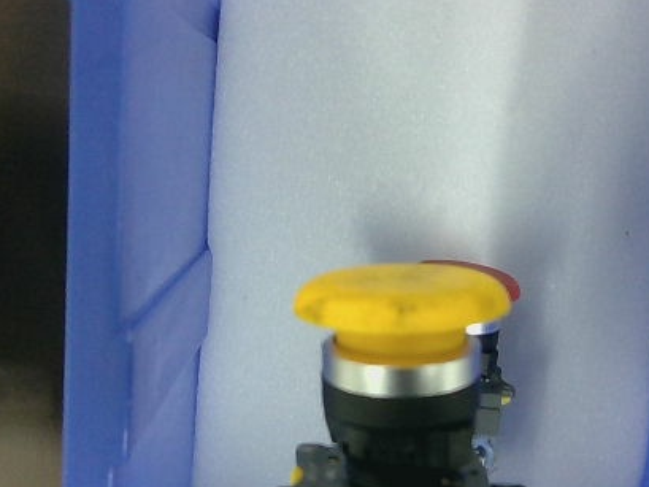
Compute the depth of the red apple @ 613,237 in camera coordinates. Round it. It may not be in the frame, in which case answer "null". null
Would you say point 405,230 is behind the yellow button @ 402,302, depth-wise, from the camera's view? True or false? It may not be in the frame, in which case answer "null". true
